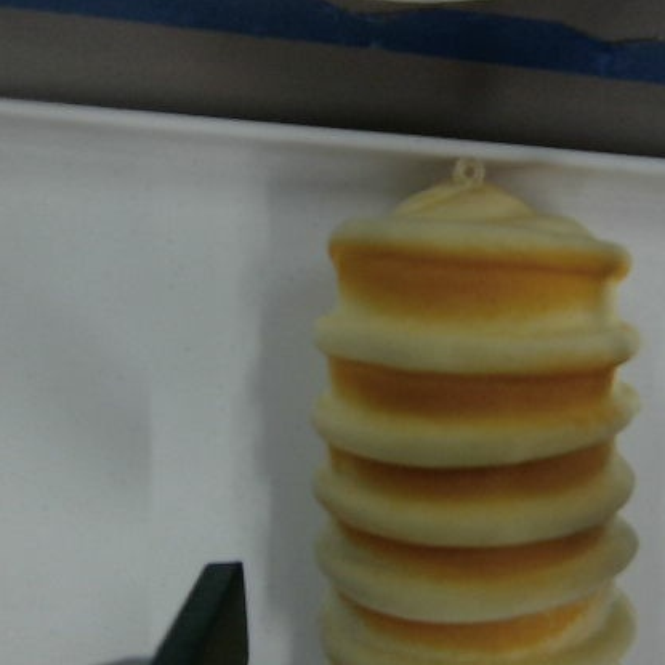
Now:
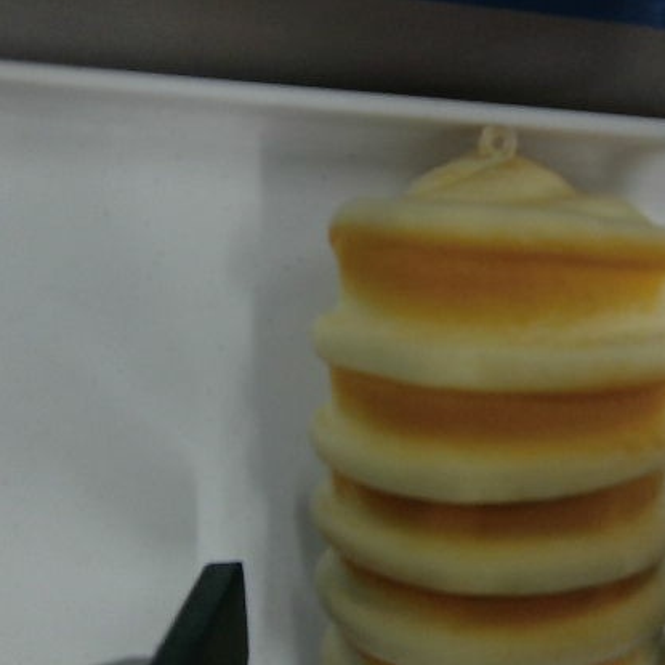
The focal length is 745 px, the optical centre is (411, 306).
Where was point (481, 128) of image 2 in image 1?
[455, 160]
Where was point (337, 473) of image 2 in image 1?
[334, 447]
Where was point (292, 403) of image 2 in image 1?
[293, 396]
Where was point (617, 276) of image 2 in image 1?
[566, 280]
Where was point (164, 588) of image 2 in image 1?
[177, 565]
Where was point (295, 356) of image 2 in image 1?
[296, 355]
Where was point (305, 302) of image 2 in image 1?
[305, 308]
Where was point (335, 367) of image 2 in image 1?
[334, 358]
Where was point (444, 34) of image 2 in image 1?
[424, 81]
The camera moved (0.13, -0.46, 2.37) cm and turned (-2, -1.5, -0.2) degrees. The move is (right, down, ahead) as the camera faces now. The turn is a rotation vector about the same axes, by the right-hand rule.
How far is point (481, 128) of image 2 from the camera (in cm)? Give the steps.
Match in image 1: (455, 160)
Lens distortion: small
Corrected for the turn = (455, 160) rotated by (2, 1.5, 0.2) degrees = (476, 133)
Shift in x = 476 - 481 = -5 px, too small to triangulate
Depth by eye: about 12.8 cm
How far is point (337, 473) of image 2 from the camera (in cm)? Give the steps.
Match in image 1: (334, 447)
Lens distortion: small
Corrected for the turn = (334, 447) rotated by (2, 1.5, 0.2) degrees = (354, 420)
Shift in y = 420 - 473 = -53 px
Pixels from centre = 420 - 306 = 114 px
Depth = (focal length * move down - pixels from centre * move ahead) / shift = (745 * (-0.46) - 114 * 2.37) / (-53) = (-342.7 - 270.18) / (-53) = -612.88 / (-53) = 11.6 cm
